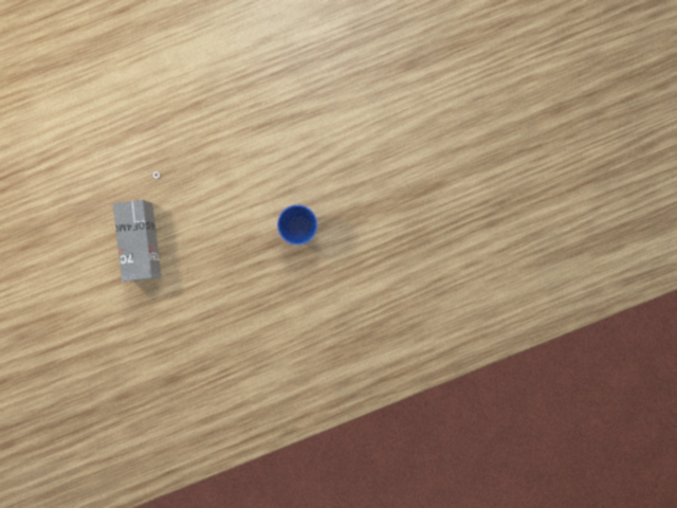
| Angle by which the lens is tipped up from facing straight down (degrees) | 1 degree |
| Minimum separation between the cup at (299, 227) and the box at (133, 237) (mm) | 199 millimetres |
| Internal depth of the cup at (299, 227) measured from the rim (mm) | 54 millimetres |
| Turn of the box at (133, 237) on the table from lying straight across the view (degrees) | 83 degrees |
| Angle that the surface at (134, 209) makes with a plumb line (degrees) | 90 degrees |
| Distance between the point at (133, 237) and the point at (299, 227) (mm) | 257 millimetres |
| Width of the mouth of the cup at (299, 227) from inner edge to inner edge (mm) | 56 millimetres |
